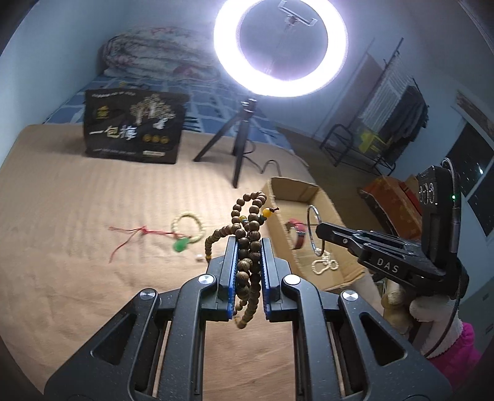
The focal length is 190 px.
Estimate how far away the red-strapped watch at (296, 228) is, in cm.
36.7
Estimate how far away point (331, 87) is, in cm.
170.7
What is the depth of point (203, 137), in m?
0.545
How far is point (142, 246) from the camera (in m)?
0.259
